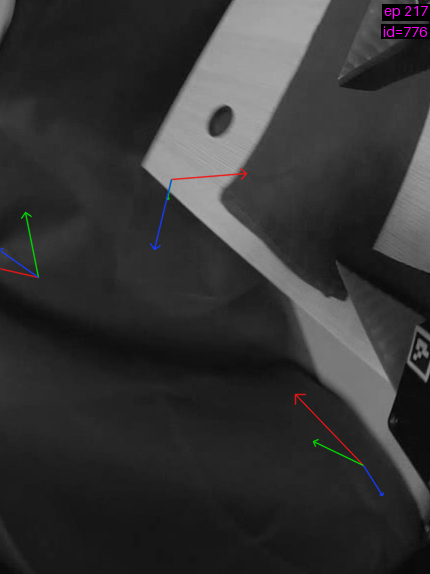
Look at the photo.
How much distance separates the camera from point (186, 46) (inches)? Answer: 17.8
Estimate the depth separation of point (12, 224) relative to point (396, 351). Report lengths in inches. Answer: 14.6
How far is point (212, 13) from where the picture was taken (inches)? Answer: 16.7
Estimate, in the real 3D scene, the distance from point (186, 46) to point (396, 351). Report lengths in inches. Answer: 23.6
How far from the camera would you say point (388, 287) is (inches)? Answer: 4.0
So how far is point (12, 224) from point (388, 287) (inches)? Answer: 24.4
